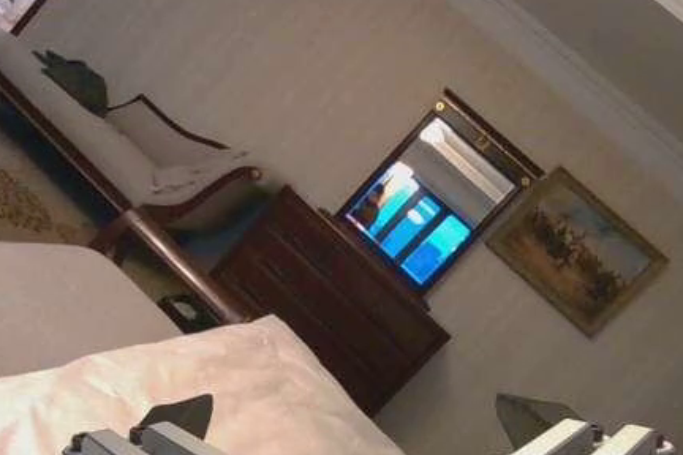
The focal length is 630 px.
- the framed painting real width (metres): 0.86
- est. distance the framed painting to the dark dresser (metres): 1.44
